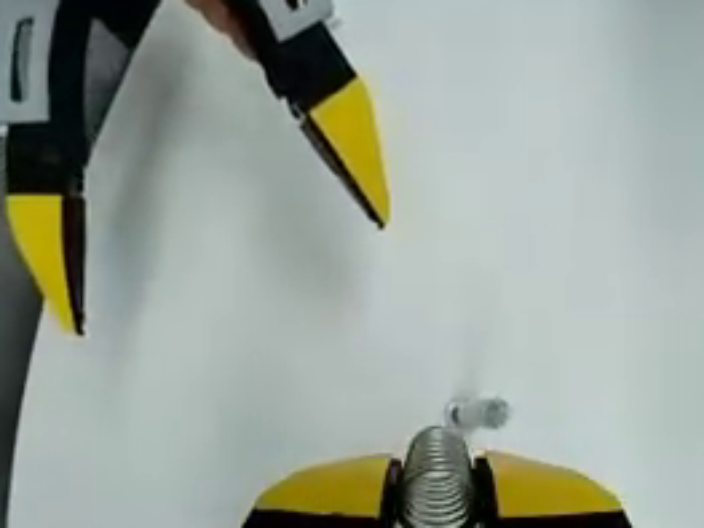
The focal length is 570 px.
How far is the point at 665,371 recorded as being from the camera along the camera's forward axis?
244 mm

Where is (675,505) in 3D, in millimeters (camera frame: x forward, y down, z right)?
(225, 121, 152)

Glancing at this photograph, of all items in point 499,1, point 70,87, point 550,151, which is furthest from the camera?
point 499,1

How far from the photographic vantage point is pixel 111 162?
0.271m

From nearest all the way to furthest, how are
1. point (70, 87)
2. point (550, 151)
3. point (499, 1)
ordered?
point (70, 87) < point (550, 151) < point (499, 1)

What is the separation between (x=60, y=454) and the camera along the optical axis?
0.230 meters

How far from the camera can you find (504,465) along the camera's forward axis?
0.343ft

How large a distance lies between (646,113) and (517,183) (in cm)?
9.7

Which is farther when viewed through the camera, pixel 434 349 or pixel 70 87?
pixel 434 349

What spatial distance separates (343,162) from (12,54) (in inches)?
4.45

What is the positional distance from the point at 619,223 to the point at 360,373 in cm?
15.0

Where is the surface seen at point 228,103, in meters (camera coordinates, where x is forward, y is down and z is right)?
(0.281, -0.082, -0.065)

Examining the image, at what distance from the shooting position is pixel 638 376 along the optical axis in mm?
243

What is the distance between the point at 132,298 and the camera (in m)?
0.252

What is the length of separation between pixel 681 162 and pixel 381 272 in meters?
0.181

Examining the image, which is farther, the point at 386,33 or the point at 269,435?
the point at 386,33

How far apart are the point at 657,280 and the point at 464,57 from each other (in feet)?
0.517

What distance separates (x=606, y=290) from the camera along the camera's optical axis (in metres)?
0.255

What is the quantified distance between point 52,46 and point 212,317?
0.454 feet

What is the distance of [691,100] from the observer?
0.947 feet

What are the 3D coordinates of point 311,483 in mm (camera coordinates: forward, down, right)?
(101, 41, -8)

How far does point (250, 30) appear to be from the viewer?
0.565 ft

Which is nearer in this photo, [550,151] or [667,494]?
[667,494]
